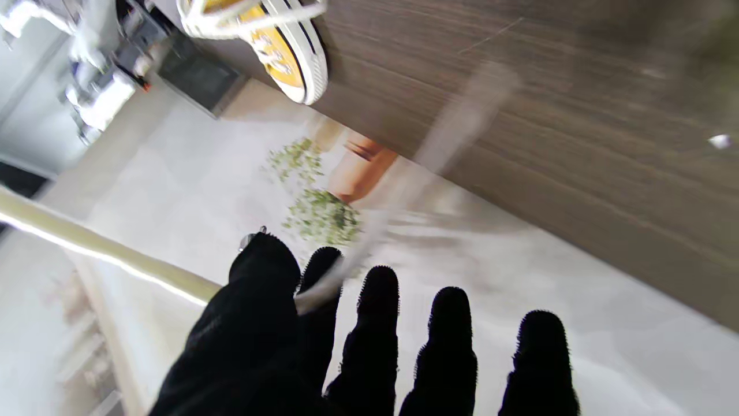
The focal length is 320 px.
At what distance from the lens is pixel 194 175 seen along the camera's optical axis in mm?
608

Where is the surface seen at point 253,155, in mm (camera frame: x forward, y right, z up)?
(574, -191, 125)

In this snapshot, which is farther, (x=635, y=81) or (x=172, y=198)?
(x=172, y=198)

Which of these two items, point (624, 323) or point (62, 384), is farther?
point (62, 384)

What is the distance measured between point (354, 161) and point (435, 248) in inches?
7.28

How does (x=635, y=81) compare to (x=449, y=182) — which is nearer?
(x=635, y=81)

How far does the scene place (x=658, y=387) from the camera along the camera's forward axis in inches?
11.07

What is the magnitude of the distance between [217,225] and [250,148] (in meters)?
0.15

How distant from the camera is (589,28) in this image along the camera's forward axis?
13.7cm

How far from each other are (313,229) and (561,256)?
1.033ft

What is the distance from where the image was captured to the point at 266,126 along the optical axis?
58.7 centimetres

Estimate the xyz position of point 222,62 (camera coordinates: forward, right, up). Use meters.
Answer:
(0.665, -0.288, 0.344)

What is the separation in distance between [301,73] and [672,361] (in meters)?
0.45

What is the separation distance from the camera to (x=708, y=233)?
0.18 meters

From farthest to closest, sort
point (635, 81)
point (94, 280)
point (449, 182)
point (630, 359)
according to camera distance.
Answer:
1. point (94, 280)
2. point (449, 182)
3. point (630, 359)
4. point (635, 81)

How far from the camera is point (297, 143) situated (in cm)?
54.4

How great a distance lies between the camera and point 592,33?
13.9cm

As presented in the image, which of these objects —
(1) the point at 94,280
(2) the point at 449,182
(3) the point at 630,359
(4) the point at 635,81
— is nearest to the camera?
(4) the point at 635,81

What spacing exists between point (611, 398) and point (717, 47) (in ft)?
1.02

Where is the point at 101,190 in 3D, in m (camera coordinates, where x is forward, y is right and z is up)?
(0.691, -0.566, 0.074)

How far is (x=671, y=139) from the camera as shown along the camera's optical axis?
0.497 feet

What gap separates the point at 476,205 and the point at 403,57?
0.20 metres

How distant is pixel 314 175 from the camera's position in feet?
1.65
